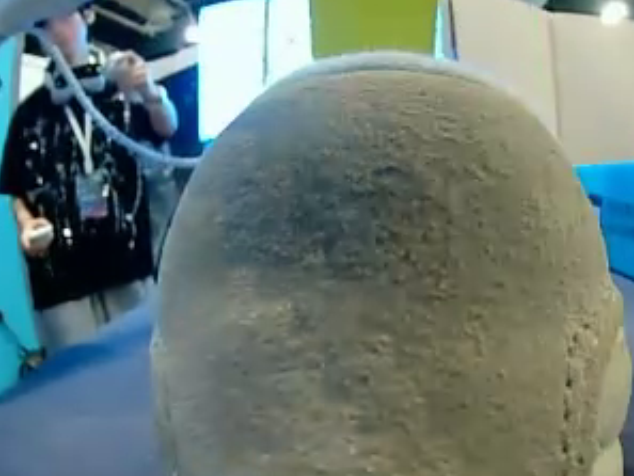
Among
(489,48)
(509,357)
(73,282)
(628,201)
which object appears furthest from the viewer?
(489,48)

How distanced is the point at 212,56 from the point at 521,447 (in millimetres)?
2123

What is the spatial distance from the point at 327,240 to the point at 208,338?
0.80 inches

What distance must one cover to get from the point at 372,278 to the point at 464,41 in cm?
206.6

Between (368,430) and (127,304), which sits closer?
(368,430)

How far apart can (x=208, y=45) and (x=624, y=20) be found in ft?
7.022

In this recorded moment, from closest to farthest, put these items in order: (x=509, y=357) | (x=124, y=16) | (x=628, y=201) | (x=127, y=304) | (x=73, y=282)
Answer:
(x=509, y=357) → (x=628, y=201) → (x=73, y=282) → (x=127, y=304) → (x=124, y=16)

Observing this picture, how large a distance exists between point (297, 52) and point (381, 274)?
1.941m

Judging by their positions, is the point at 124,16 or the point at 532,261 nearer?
the point at 532,261

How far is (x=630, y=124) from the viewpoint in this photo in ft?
6.331

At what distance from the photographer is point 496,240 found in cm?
4.8

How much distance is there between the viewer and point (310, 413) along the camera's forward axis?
0.162 ft

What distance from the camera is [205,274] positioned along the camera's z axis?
0.194ft

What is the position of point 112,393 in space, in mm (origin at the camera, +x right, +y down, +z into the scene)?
(-155, 101, 292)

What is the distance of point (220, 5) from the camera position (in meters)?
1.864

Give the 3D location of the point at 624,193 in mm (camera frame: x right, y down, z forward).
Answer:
(352, -73, 442)

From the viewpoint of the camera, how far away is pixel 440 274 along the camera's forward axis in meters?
0.049

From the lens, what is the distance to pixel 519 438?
4.3 cm

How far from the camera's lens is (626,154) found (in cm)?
195.3

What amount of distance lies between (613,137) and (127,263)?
227.6 centimetres

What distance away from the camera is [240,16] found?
6.085ft

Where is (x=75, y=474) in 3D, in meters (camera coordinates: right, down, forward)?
(-0.132, 0.108, 0.185)

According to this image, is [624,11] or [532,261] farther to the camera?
[624,11]
